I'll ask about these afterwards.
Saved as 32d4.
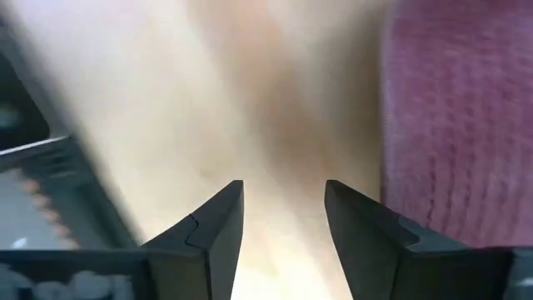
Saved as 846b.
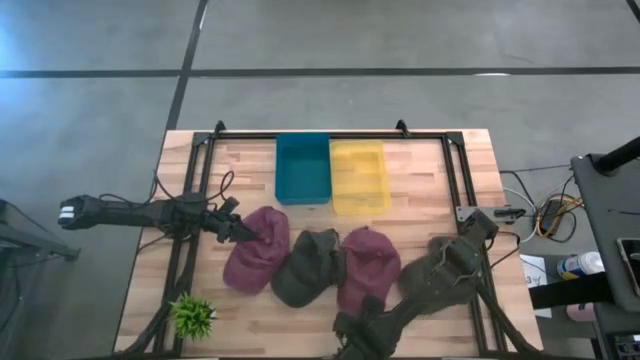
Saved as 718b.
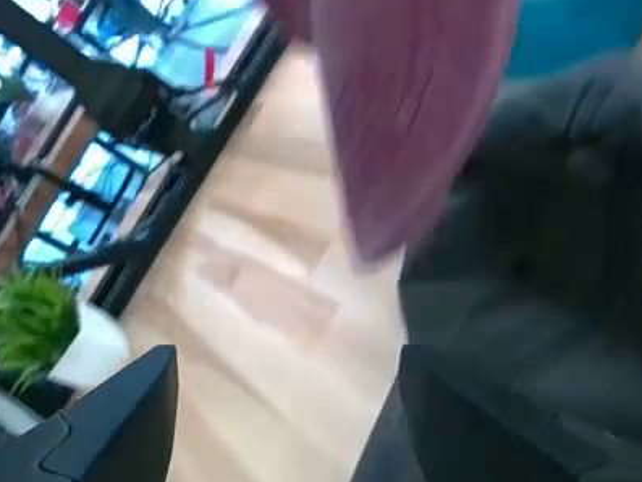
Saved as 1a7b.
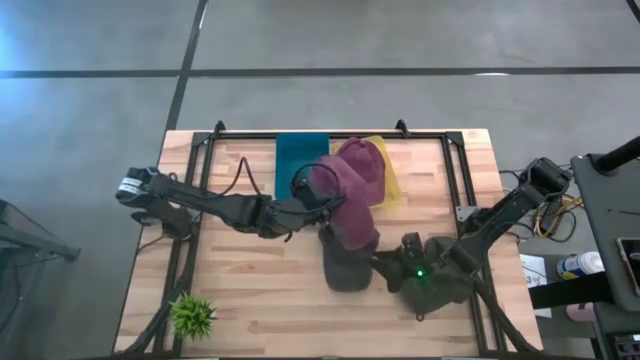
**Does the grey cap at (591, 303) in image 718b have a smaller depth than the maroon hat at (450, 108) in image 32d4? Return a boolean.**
false

